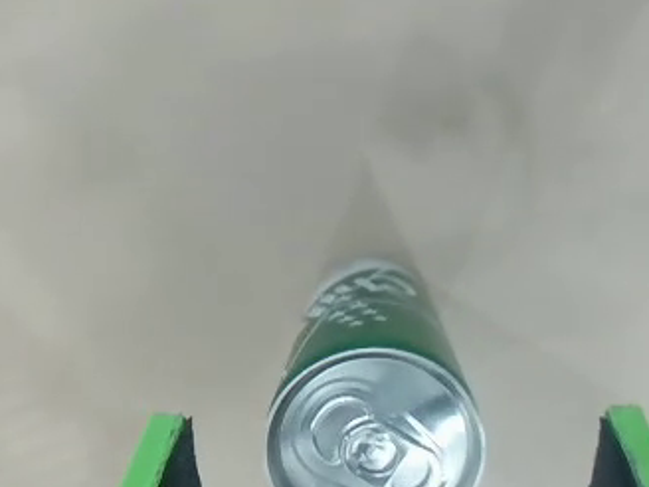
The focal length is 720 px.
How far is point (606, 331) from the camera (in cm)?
28.7
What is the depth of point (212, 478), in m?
0.30
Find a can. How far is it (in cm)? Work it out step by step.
Position in the image: (376, 436)
Edge pixels: (268, 452), (460, 370)
Apparent size = √((460 − 268)² + (452 − 370)²) = 209 px
Real size ≈ 4.8 cm
Distance = focal length × real size / apparent size = 720 × 4.8 / 209 = 16.5 cm
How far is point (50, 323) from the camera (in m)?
0.29
